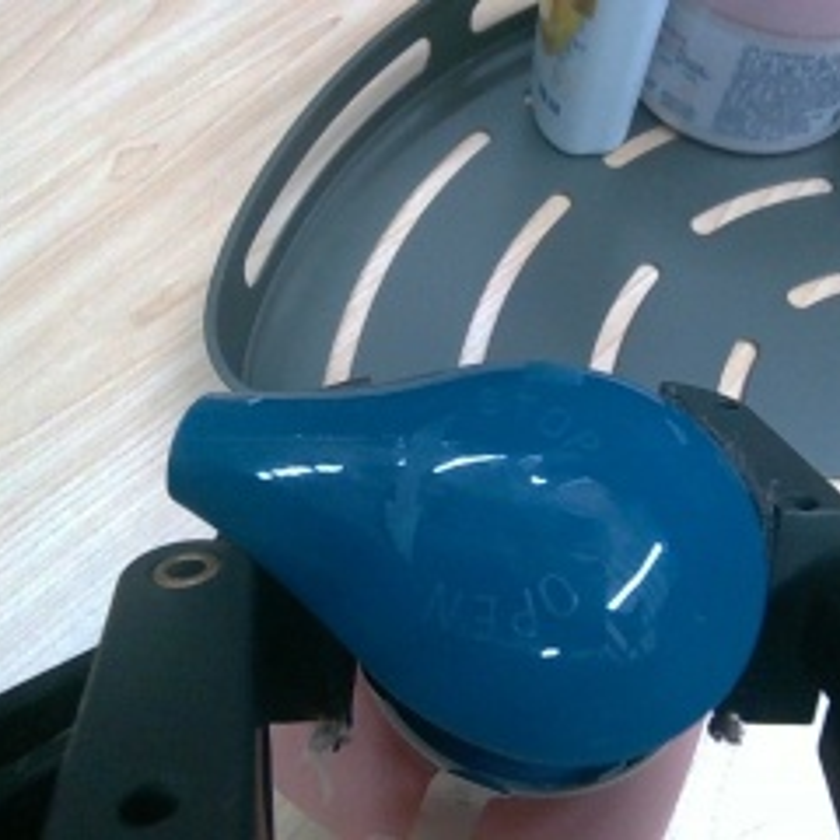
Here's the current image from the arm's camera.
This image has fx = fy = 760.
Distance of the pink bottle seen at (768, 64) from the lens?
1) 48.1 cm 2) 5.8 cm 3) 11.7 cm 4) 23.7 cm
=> 4)
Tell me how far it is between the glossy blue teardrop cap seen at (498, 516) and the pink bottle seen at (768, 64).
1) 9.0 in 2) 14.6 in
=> 1)
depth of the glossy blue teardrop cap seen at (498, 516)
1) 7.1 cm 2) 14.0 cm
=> 1)
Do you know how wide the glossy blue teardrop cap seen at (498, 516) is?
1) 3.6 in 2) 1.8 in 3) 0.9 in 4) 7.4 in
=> 2)
